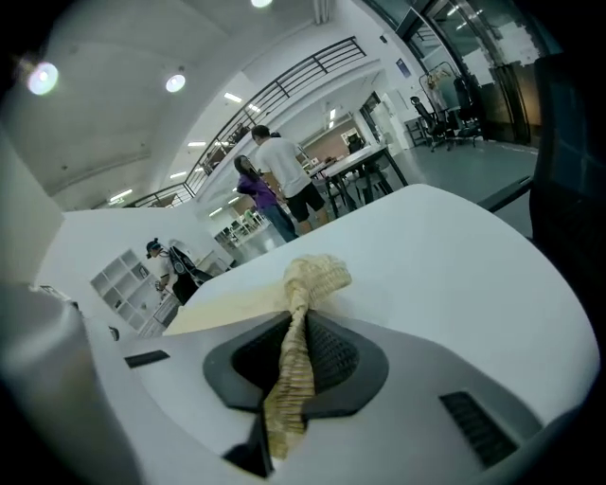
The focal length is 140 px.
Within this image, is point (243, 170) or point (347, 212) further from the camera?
point (347, 212)

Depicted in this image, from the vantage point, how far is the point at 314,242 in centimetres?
37.9

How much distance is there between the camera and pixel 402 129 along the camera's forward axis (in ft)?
9.405

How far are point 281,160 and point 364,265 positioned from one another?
1569mm

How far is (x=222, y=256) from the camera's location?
3.751m

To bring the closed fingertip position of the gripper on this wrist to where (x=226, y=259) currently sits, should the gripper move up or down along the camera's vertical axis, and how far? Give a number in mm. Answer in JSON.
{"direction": "down", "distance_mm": 518}

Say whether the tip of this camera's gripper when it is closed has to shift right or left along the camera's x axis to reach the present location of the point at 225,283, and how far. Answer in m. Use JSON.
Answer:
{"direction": "left", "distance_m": 0.303}

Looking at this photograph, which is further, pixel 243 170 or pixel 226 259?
pixel 226 259

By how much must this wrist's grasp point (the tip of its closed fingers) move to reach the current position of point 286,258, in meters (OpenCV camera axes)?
(-0.031, 0.000, 0.294)

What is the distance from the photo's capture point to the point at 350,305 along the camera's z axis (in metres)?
0.175

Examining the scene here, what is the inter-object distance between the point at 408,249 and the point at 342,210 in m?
2.403

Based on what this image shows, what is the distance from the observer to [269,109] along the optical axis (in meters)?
3.502

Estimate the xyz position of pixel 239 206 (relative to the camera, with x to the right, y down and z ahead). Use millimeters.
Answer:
(-2994, -1588, 6666)

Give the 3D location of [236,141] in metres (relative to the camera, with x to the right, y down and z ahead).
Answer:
(-2.198, -3.371, 4.160)

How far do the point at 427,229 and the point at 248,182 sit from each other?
1.972 metres

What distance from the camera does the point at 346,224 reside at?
355mm

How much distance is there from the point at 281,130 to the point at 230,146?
1.931m

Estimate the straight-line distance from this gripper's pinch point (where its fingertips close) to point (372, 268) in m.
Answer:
0.151

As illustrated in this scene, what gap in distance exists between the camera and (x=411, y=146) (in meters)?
3.064

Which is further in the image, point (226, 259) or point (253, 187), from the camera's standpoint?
point (226, 259)

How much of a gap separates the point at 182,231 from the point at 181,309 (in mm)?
3407

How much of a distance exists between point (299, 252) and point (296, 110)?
15.206ft

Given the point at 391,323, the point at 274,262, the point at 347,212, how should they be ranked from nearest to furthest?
the point at 391,323 → the point at 274,262 → the point at 347,212

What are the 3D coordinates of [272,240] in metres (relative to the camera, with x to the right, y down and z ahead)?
(-0.725, 0.023, 3.697)

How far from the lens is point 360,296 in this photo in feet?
0.577

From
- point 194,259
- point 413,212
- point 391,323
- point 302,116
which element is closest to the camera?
point 391,323

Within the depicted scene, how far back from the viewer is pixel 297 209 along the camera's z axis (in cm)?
171.7
